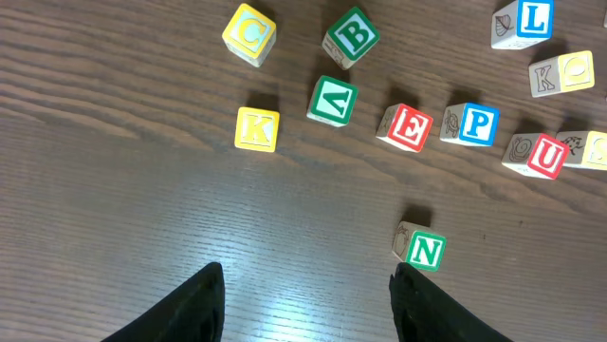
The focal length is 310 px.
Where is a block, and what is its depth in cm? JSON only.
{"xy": [353, 36], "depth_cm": 22.9}
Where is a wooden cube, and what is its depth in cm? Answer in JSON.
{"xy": [403, 131], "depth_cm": 23.9}
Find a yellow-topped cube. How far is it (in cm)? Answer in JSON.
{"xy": [258, 120], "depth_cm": 22.8}
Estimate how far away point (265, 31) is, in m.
0.22
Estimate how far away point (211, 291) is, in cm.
8.3
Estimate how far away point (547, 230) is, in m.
0.29
